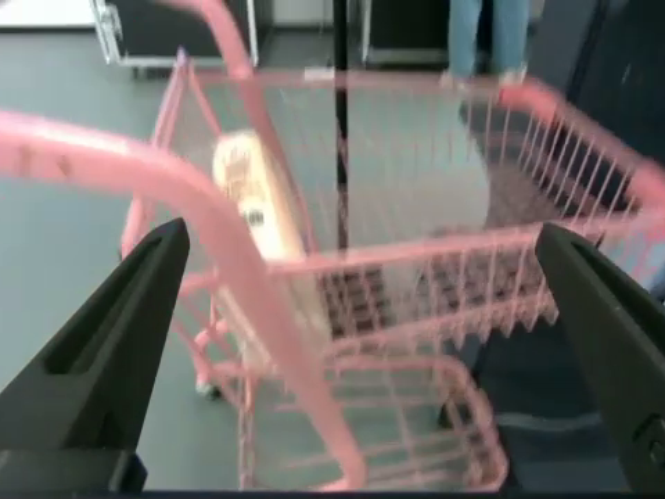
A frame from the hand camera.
Let me know the depth of the pack at (259, 194). [cm]
about 39cm
What's the depth to the spot at pixel (287, 38)? [cm]
about 284cm
What is the distance between the camera and the spot at pixel (408, 45)? [cm]
about 237cm
Of the spot at pixel (129, 42) and the spot at pixel (622, 112), which has the smaller depth?
the spot at pixel (622, 112)
Tell me the distance from the camera to the spot at pixel (628, 61). [cm]
about 57cm
I need to know: is the spot at pixel (200, 35) over 110cm from the camera? Reply YES or NO.
YES
How far does the pack at (259, 194) sit from the spot at pixel (622, 112)? [cm]
about 52cm
